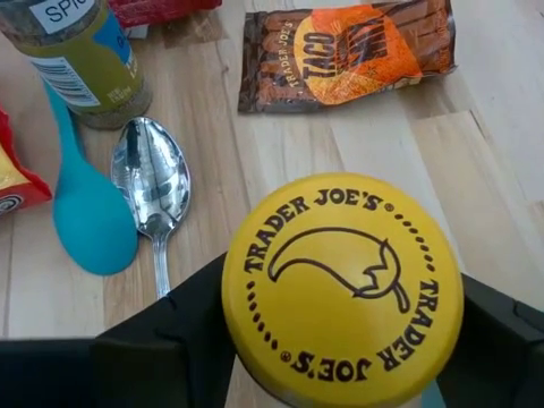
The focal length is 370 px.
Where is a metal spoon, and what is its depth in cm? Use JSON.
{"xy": [153, 186], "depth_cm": 17.9}
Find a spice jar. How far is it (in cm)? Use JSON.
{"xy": [75, 57], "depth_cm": 16.1}
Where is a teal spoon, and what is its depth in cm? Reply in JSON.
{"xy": [85, 221], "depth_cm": 17.8}
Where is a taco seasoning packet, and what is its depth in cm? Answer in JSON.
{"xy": [346, 51], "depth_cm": 22.0}
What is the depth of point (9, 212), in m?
0.192
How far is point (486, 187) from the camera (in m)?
0.198
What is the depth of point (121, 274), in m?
0.181
